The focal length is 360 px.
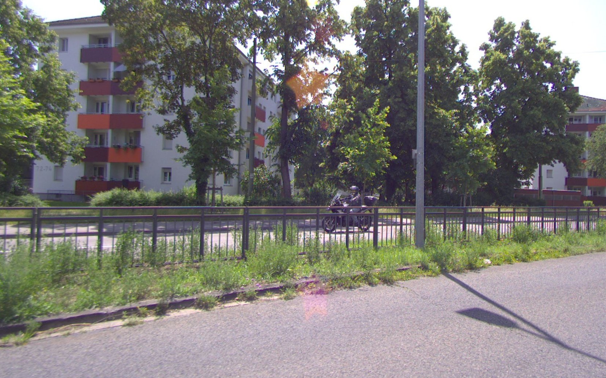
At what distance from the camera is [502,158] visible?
3317 cm

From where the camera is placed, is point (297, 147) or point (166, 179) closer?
point (297, 147)

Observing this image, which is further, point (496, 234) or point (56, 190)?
point (56, 190)

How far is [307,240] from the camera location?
6.58 meters

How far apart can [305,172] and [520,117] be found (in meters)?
44.2

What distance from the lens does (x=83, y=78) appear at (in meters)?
31.2

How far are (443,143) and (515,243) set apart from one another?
18231 millimetres

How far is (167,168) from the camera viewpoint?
30.1 m

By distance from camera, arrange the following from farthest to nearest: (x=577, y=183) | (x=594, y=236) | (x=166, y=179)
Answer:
(x=577, y=183) → (x=166, y=179) → (x=594, y=236)

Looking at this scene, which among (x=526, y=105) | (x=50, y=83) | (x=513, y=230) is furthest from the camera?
(x=526, y=105)

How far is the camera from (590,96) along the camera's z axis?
183 feet

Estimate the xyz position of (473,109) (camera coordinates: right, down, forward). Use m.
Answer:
(15.95, -7.13, 32.73)

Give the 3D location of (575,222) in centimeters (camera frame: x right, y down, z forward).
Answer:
(910, 108, 1158)

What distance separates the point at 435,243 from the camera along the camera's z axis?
22.9 ft

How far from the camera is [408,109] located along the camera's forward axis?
95.4 feet

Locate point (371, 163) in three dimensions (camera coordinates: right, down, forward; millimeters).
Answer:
(3840, -1353, 19862)

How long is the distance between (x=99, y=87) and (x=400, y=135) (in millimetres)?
24645

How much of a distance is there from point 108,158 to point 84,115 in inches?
159

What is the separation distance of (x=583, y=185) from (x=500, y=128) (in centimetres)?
2830

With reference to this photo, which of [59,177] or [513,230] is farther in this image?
[59,177]

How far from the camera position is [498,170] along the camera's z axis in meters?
29.9

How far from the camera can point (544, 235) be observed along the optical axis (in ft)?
33.6

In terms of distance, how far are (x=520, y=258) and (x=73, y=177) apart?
3407cm
